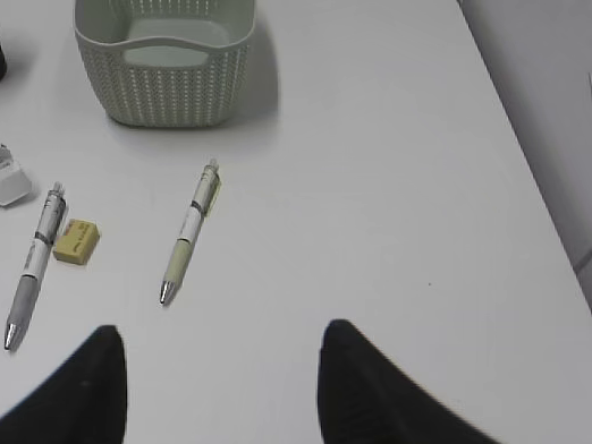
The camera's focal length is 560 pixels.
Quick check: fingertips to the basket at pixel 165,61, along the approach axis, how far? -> 38.4 centimetres
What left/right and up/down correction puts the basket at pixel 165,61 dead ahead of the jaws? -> Left: 4.3 centimetres, up: 2.5 centimetres
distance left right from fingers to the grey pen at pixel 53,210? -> Left: 12.5 centimetres
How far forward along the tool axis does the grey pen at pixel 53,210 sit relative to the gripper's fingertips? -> 30.3 centimetres
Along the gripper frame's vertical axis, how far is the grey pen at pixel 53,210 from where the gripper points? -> Down: 7.4 centimetres
